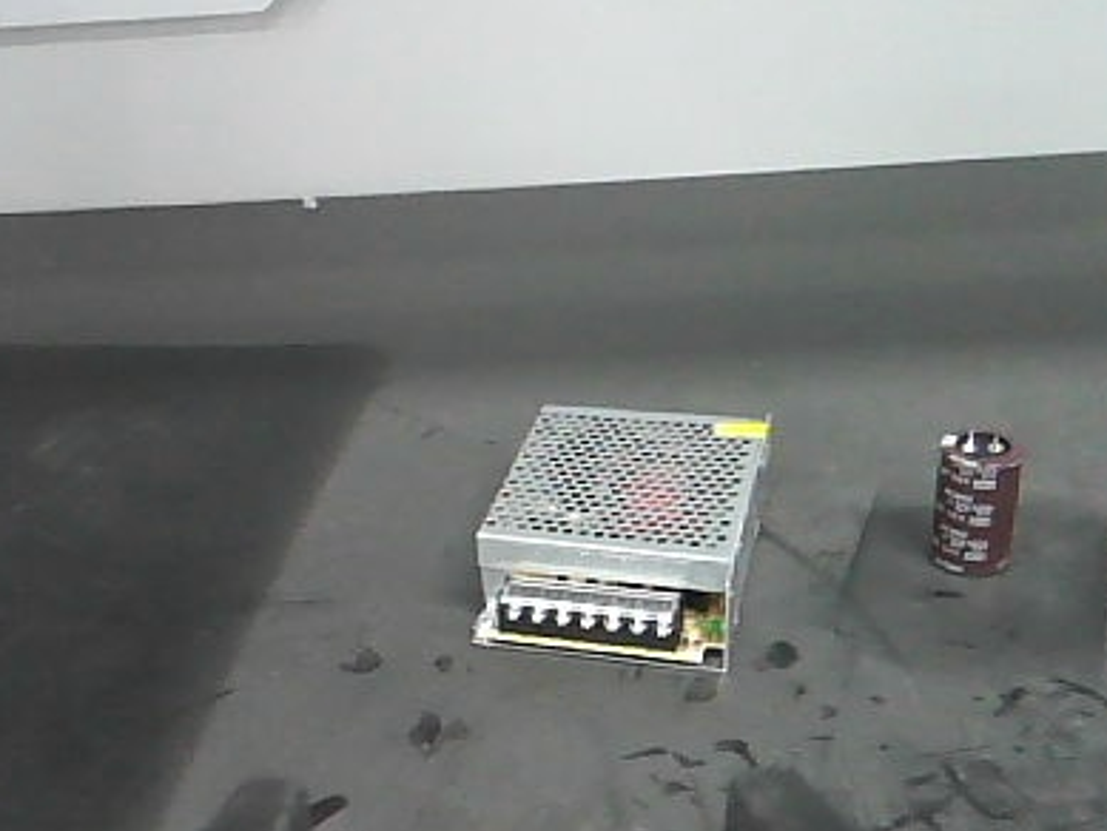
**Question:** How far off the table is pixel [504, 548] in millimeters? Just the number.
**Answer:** 36

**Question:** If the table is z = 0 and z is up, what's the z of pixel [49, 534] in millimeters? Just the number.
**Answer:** 0

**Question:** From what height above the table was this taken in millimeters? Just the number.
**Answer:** 322

